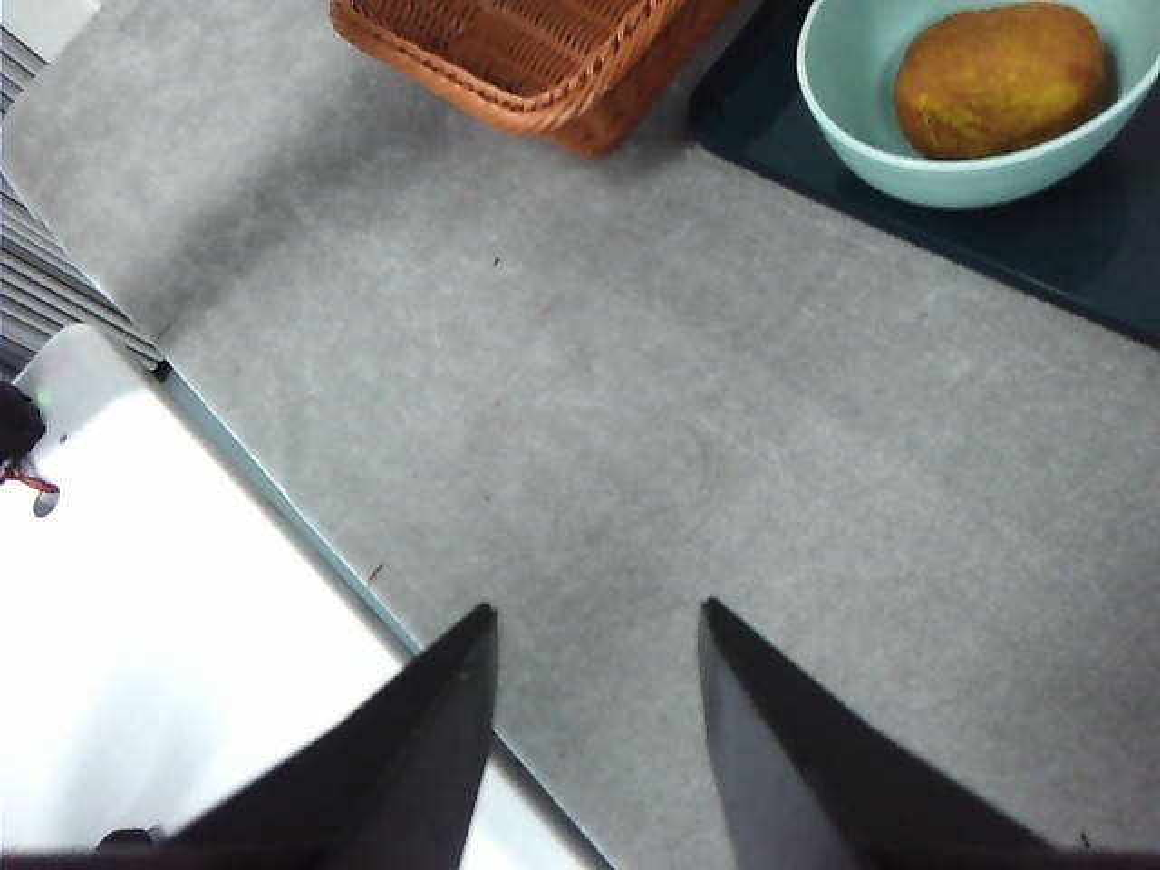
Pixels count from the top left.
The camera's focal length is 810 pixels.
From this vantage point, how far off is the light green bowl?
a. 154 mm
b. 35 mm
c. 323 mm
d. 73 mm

c. 323 mm

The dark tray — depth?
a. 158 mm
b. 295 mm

b. 295 mm

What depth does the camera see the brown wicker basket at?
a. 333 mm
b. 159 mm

a. 333 mm

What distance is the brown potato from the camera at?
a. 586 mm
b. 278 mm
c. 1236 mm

b. 278 mm

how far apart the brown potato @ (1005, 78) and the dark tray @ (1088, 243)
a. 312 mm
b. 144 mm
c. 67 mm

c. 67 mm

